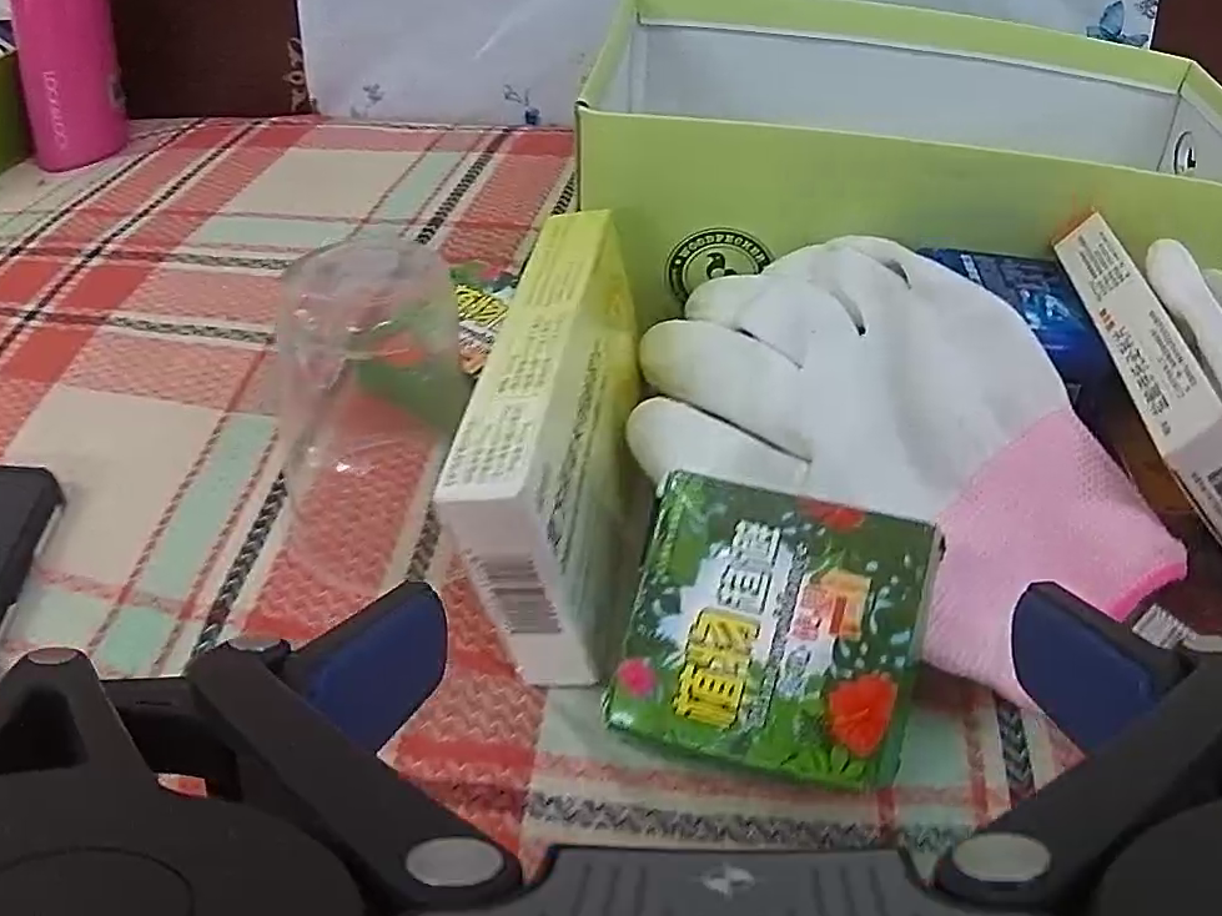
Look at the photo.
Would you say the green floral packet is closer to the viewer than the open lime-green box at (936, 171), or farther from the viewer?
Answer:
Closer.
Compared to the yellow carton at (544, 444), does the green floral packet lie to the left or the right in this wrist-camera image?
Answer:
Right.
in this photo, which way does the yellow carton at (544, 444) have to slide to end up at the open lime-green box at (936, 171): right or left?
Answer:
Right.
